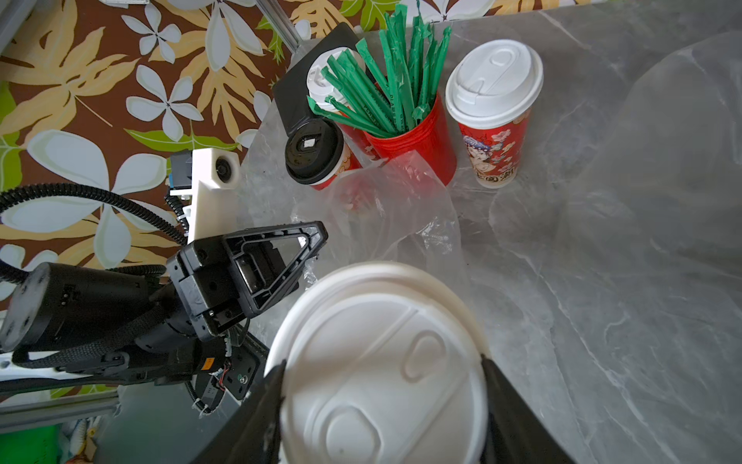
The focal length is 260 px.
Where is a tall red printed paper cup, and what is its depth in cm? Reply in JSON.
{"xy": [496, 81], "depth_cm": 24.9}
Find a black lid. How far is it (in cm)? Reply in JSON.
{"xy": [315, 144], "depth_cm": 33.6}
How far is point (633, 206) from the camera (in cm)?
31.8
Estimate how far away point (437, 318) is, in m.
0.090
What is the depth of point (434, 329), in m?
0.090
